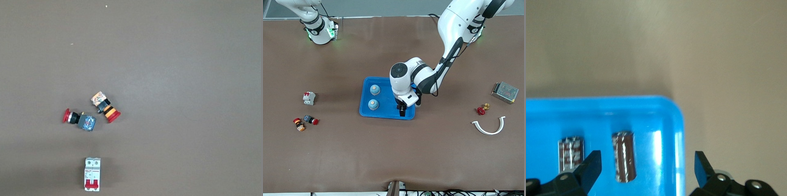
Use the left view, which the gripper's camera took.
| the white breaker at column 93, row 174 longest dimension | 3 inches |
